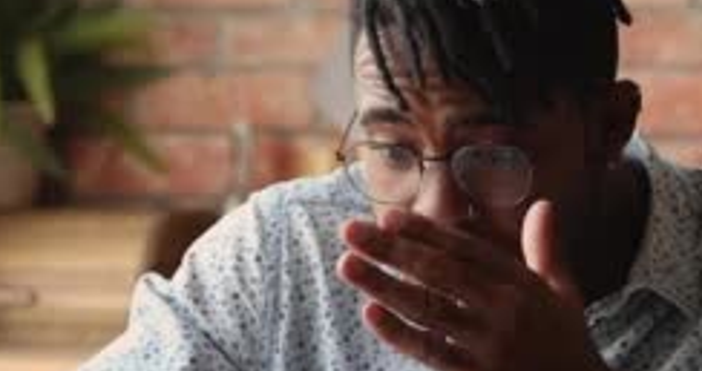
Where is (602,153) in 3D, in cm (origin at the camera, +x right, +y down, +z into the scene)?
(20, -3, 209)

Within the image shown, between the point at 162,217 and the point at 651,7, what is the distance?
735 millimetres

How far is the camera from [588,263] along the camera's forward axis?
213 centimetres

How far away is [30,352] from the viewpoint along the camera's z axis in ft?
11.2

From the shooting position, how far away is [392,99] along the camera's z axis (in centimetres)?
199

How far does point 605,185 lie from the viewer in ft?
7.00

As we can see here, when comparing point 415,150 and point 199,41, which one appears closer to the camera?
point 415,150

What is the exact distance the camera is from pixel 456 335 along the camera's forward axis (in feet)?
5.61

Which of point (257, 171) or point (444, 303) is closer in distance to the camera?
point (444, 303)

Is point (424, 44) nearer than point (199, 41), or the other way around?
point (424, 44)

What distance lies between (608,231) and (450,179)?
0.25 meters

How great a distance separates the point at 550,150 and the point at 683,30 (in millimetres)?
1591

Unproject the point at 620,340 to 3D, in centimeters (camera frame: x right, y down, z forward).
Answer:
(22, 13, 212)

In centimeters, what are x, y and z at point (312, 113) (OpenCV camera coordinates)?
(-6, -10, 372)

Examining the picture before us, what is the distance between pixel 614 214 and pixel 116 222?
1.46 m

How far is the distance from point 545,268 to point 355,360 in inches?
17.3

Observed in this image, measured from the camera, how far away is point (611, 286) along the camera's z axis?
2.14 metres

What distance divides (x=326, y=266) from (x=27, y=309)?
4.37 feet

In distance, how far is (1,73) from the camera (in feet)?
12.1

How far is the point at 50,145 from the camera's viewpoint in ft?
12.4

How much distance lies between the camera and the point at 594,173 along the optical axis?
208 centimetres
